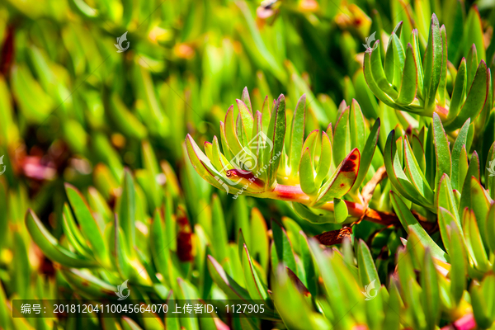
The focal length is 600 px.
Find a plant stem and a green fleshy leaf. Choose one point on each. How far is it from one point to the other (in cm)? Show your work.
Plant stem: pixel (328, 206), depth ≈ 38.5 cm
Green fleshy leaf: pixel (432, 64), depth ≈ 37.1 cm
Gap in the image plane ≈ 10.8 cm
Depth gap = 38.5 - 37.1 = 1.4 cm
Straight-line distance = sqrt(gap in the image plane^2 + depth gap^2) = sqrt(10.8^2 + 1.4^2) = 10.9 cm
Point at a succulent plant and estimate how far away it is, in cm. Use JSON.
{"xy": [293, 159], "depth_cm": 38.4}
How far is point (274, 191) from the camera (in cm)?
37.2
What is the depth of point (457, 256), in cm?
31.8
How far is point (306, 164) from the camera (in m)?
0.36
